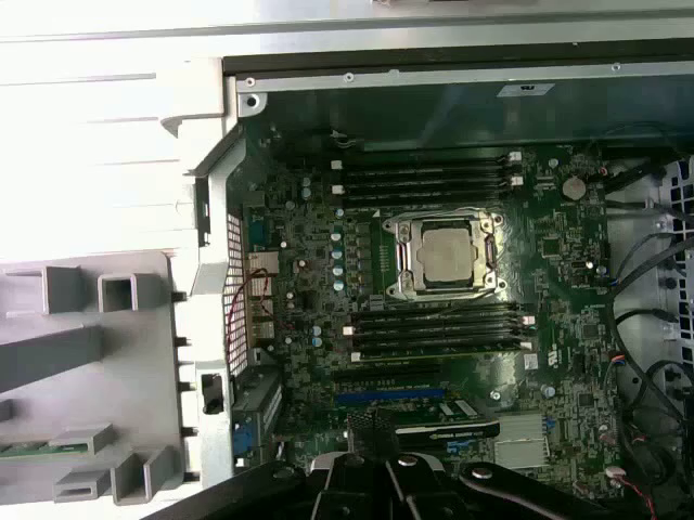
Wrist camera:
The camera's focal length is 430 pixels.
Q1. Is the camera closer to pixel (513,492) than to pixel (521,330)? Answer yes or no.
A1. yes

